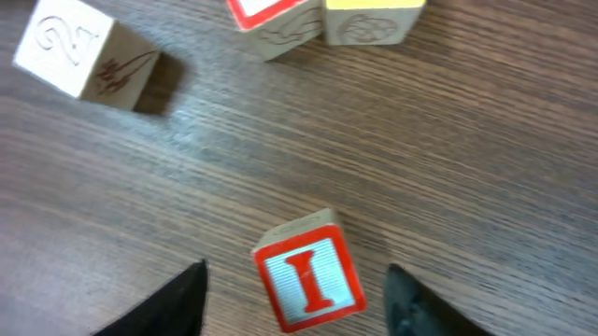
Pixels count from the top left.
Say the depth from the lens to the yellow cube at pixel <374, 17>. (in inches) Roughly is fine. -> About 4 in.
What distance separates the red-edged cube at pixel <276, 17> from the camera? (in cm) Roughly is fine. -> About 9 cm.
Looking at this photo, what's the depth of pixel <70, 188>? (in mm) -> About 136 mm.
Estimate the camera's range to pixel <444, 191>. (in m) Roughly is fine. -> About 0.12 m.
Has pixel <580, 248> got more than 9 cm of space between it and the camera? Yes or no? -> Yes.
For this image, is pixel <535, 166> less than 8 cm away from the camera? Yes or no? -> No.
